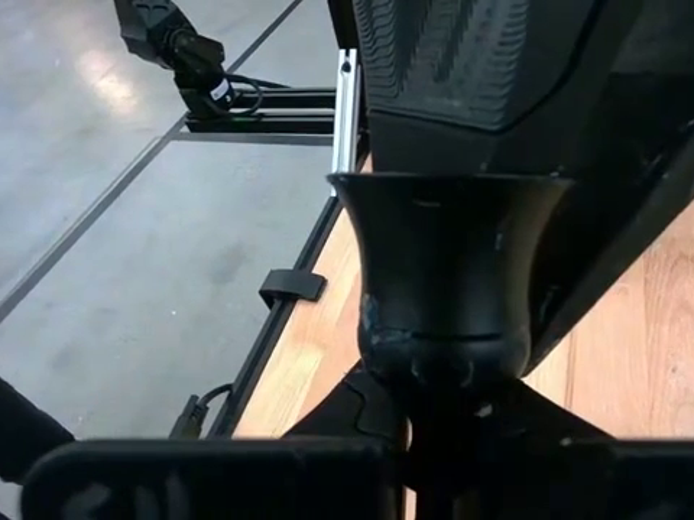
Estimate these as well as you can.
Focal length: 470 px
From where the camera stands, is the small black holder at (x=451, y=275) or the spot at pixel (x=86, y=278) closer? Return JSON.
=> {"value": "small black holder at (x=451, y=275)"}
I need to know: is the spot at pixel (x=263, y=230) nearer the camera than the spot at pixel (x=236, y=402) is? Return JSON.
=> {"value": false}
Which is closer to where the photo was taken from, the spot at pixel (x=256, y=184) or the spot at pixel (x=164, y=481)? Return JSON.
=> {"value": "spot at pixel (x=164, y=481)"}
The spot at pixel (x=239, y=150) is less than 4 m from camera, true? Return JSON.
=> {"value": true}
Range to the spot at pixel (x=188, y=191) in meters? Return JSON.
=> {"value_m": 2.01}
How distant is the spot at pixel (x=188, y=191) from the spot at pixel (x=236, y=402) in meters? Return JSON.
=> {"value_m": 1.78}
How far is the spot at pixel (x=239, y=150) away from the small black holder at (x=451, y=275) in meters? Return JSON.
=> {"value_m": 2.18}
